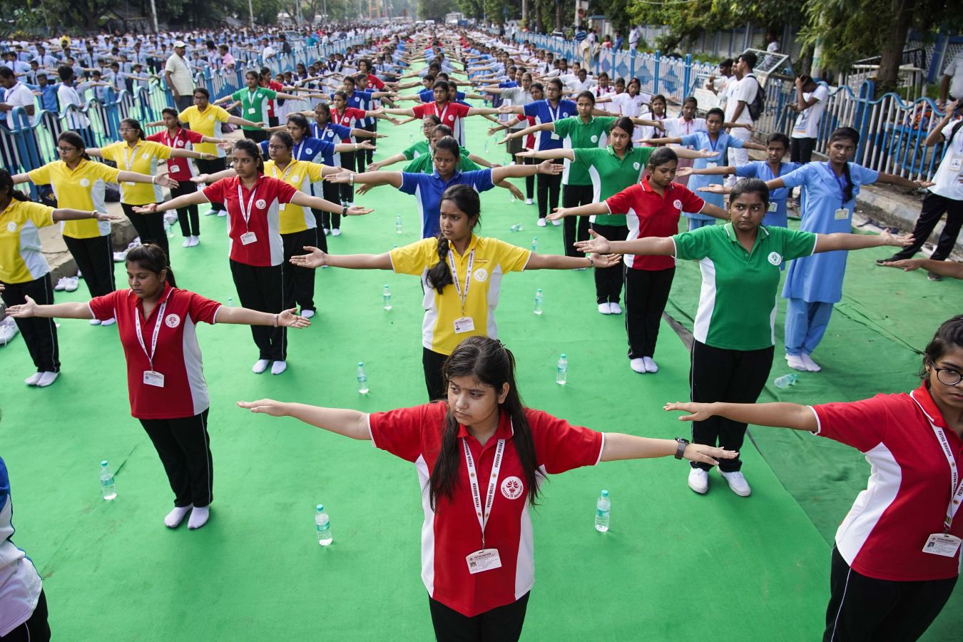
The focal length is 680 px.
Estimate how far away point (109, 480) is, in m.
4.184
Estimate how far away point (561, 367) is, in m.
5.484
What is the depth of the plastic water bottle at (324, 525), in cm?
377.7
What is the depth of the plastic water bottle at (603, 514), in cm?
385.2
